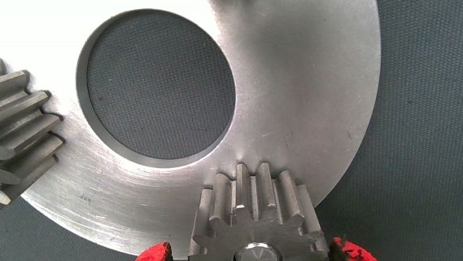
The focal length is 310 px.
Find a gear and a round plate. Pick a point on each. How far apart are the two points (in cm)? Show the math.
Gear: pixel (258, 244), depth: about 8.8 cm
Round plate: pixel (298, 37), depth: about 8.9 cm
Difference in the image plane: about 6.0 cm
Depth difference = 8.9 - 8.8 = 0.1 cm
Distance = sqrt(difference in the image plane^2 + depth difference^2) = sqrt(6.0^2 + 0.1^2) = 6.0 cm
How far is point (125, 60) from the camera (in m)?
0.10
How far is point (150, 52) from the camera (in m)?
0.10
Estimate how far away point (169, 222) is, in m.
0.12
